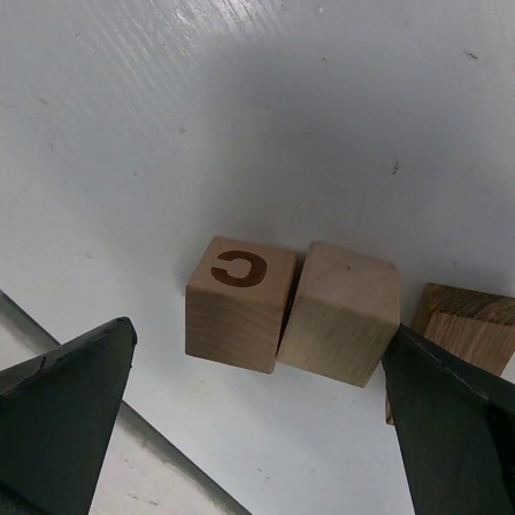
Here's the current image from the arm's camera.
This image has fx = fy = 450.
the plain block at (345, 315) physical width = 3.0 cm
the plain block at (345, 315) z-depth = 13.0 cm
